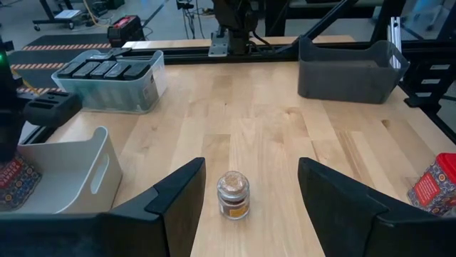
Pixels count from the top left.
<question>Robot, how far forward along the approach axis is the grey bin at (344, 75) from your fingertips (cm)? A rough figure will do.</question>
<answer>35</answer>
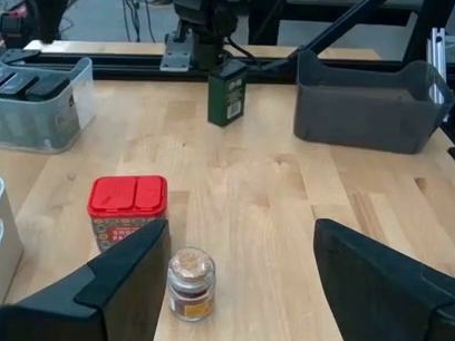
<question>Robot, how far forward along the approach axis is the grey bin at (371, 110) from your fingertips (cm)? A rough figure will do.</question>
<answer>37</answer>
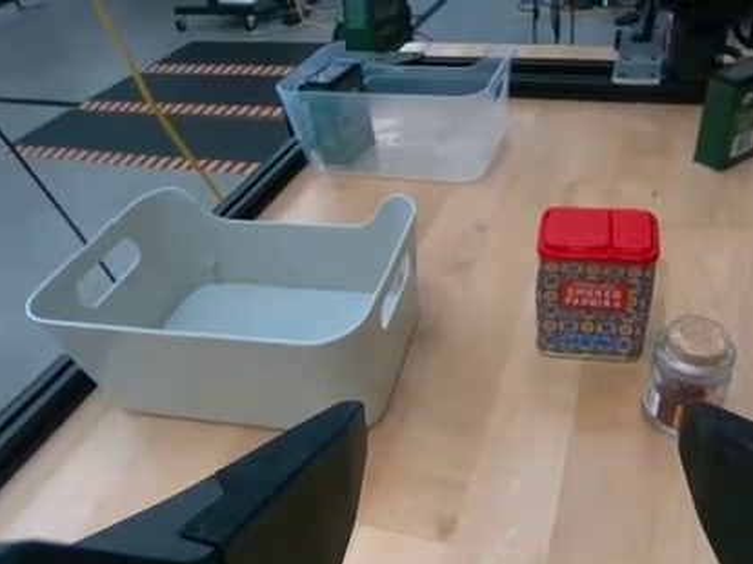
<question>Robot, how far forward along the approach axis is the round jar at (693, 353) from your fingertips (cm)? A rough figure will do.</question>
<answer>17</answer>
